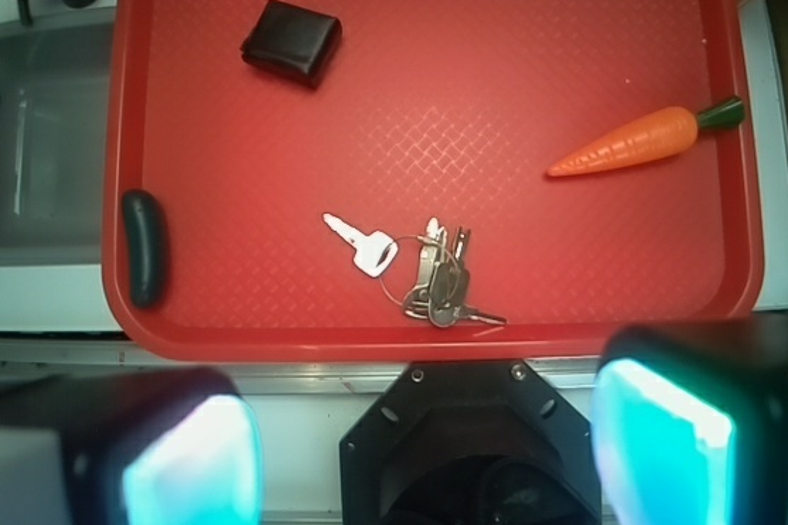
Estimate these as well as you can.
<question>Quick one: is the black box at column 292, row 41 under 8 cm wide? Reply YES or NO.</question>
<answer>YES</answer>
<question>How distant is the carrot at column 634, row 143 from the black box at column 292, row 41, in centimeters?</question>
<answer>22.0 cm</answer>
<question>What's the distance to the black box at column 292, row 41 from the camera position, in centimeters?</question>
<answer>28.4 cm</answer>
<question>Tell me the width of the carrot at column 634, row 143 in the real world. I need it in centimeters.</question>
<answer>2.7 cm</answer>
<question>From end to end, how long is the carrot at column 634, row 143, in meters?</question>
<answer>0.131 m</answer>
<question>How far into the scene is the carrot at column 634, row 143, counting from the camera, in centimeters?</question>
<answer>28.4 cm</answer>
